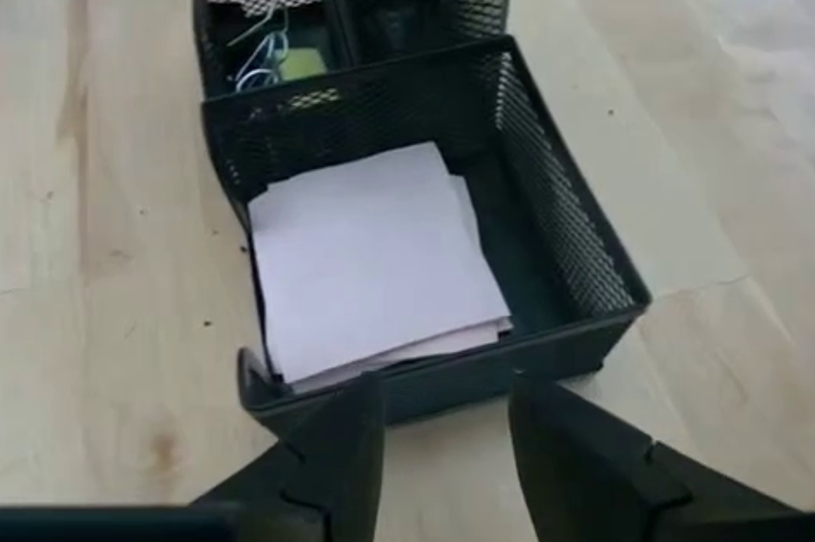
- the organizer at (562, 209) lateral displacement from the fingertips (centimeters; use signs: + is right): +4.3
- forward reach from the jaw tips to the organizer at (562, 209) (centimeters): 7.7
